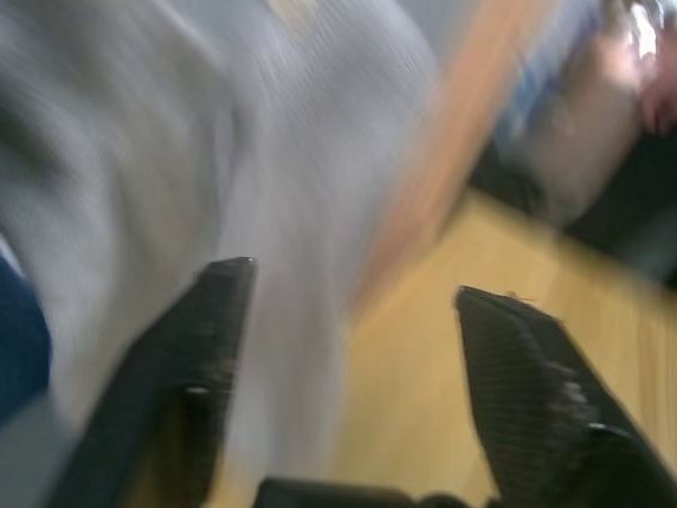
Query: From the camera's viewpoint, is point column 172, row 441 closer in than point column 218, row 271? Answer yes or no.
Result: yes
Query: Point column 221, row 347 is how far from the camera? (in cm) Just the number.
Result: 6.7
Query: Q: distance between point column 221, row 347 and point column 218, row 271? (in cm) Just the number.
Result: 2.4
Query: how far away is point column 548, row 325 from the camera in this shot
(in cm) Just the number.
Result: 8.1
Query: Tell me how far into the scene point column 607, row 400 sits, measured from the camera. (in cm) Just the number.
Result: 6.5
Query: Quick one: depth of point column 584, row 367? (in cm) Just the number.
Result: 7.1
Query: How far into the scene is point column 182, row 416, counting from the camera? (in cm) Just the number.
Result: 6.2
Query: Point column 172, row 441 is how far from point column 584, row 367? (in cm) Just the number.
Result: 6.0
